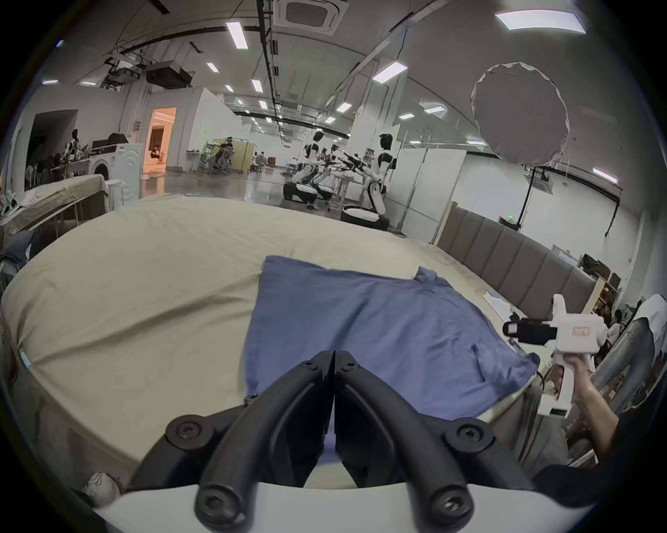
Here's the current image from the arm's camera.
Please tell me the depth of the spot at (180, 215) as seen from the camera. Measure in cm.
59.7 cm

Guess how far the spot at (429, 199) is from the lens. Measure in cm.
295.5 cm

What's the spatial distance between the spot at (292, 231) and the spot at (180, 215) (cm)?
46.2 cm

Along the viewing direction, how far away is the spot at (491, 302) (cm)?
67.0 cm

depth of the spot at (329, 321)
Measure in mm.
338 mm

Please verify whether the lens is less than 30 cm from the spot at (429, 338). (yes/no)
No

